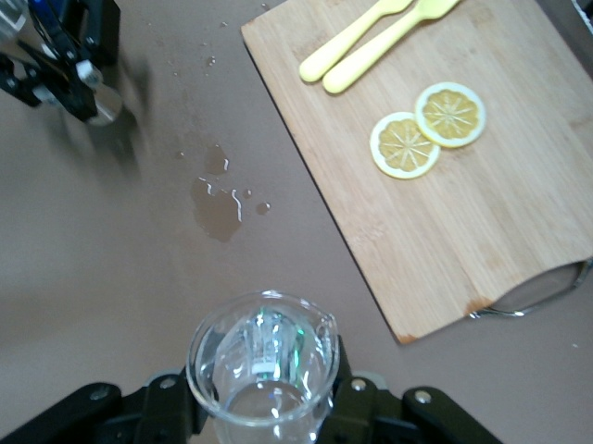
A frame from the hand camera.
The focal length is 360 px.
> Checking: how far is pixel (307, 241) from my camera right now?
~326 millimeters
> Say the depth of pixel (79, 35).
~292 millimeters
> I need to know: is pixel (133, 400) over 200 millimeters from the camera? Reply YES or NO.
NO
> Which is closer: pixel (68, 369), pixel (567, 204)?
Pixel (567, 204)
> How far back from the lens is pixel (322, 176)?
~314 millimeters
